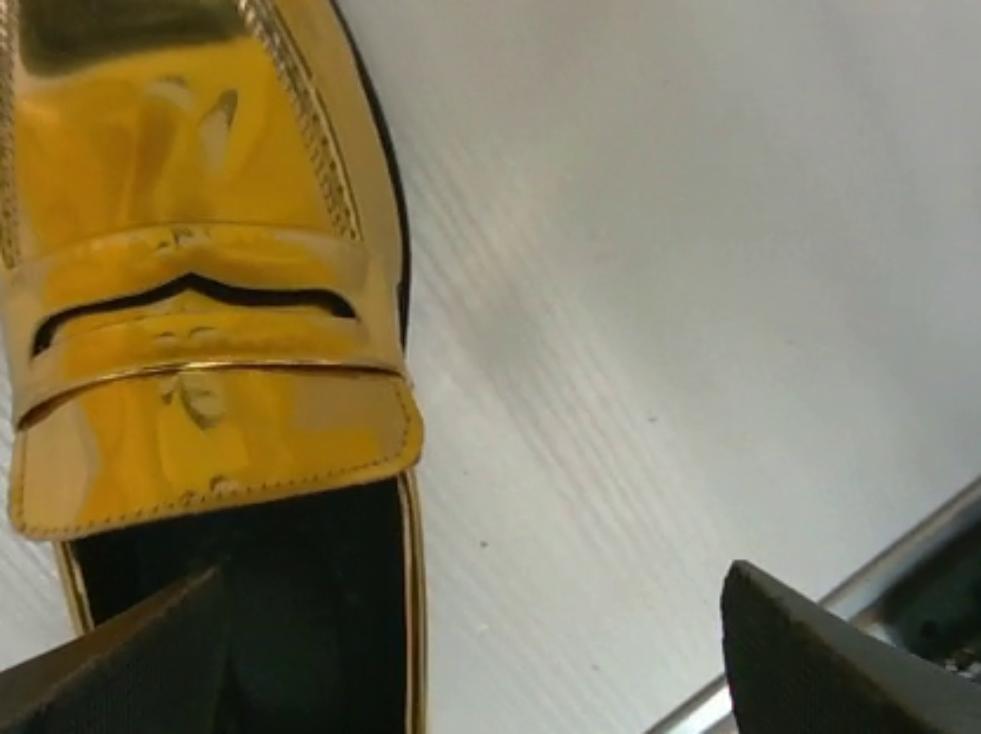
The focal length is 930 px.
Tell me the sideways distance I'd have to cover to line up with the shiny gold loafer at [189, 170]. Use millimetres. left: 56 millimetres
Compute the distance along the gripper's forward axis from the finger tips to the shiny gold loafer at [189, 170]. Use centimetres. around 8.4 centimetres
